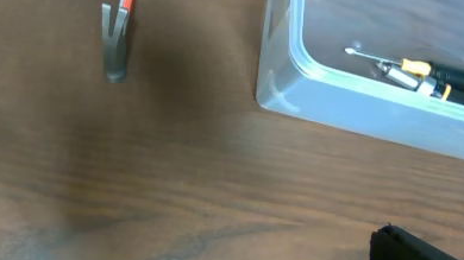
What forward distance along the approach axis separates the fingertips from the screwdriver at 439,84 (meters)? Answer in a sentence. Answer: To be level with the screwdriver at 439,84, the gripper must still advance 0.228 m.
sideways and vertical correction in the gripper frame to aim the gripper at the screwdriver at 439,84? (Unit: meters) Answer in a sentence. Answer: To center the screwdriver at 439,84 on the tool axis, the gripper moves 0.214 m right and 0.053 m down.
